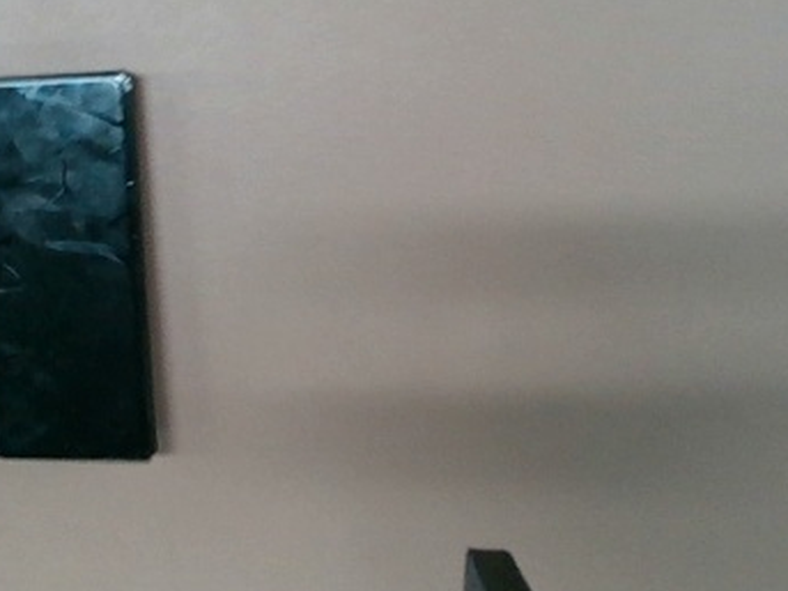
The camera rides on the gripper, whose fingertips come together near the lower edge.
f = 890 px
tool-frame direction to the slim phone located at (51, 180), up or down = up
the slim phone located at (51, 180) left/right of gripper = left
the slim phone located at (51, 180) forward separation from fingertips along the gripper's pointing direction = 20 cm
